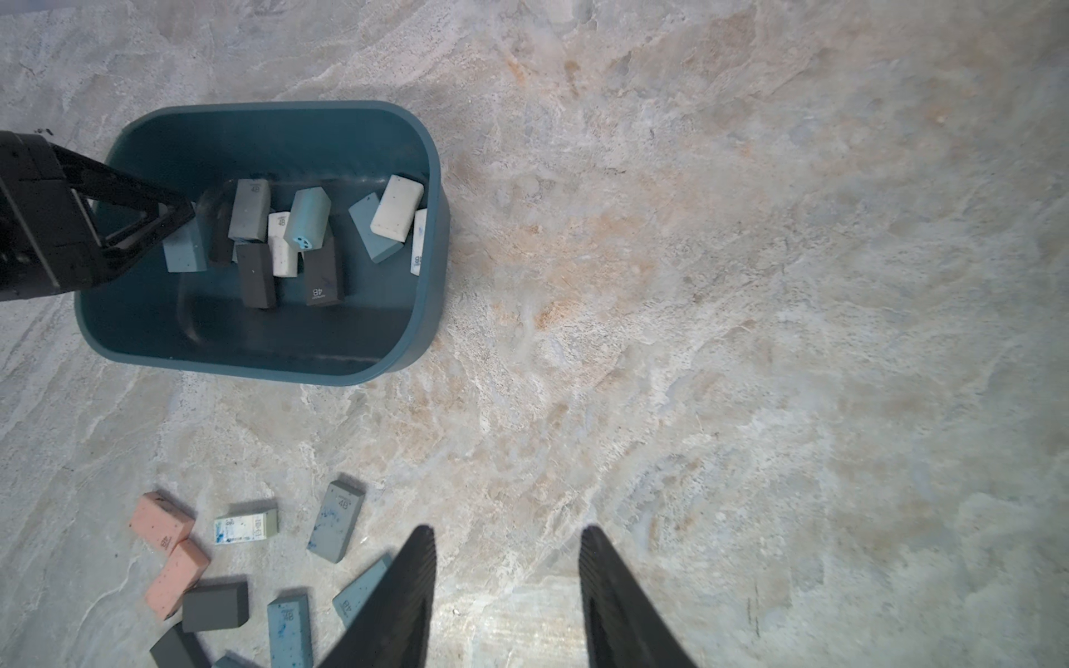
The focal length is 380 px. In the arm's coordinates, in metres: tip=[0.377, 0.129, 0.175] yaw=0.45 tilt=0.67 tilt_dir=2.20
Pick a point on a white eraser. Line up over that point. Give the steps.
White eraser: at (391, 224)
Going straight down, the gripper lands at: (546, 464)
Offset right in the image ≈ -0.107 m
Offset up in the image ≈ 0.154 m
Image right, in the arm's axes = (cos(yaw), sin(yaw)) = (cos(0.45), sin(0.45)) = (0.900, 0.435)
Image up, in the arm's axes = (-sin(yaw), cos(yaw)) = (-0.435, 0.900)
Move = offset right · image right + offset up · image up = -0.107 · (0.900, 0.435) + 0.154 · (-0.435, 0.900) = (-0.163, 0.092) m
Goal = tip + move = (0.377, 0.129) + (-0.163, 0.092) = (0.214, 0.221) m
Length of the move = √((-0.163)² + 0.092²) = 0.187 m
Already lined up (within 0.02 m)? 0.187 ≥ 0.02, so no
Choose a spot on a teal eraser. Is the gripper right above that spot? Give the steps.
Teal eraser: at (306, 228)
Going straight down, the gripper lands at: (546, 464)
Offset right in the image ≈ -0.163 m
Offset up in the image ≈ 0.149 m
Image right, in the arm's axes = (cos(yaw), sin(yaw)) = (cos(0.45), sin(0.45)) = (0.900, 0.435)
Image up, in the arm's axes = (-sin(yaw), cos(yaw)) = (-0.435, 0.900)
Move = offset right · image right + offset up · image up = -0.163 · (0.900, 0.435) + 0.149 · (-0.435, 0.900) = (-0.212, 0.063) m
Goal = tip + move = (0.377, 0.129) + (-0.212, 0.063) = (0.165, 0.192) m
Length of the move = √((-0.212)² + 0.063²) = 0.221 m
Lined up (within 0.02 m)? 0.221 ≥ 0.02, so no
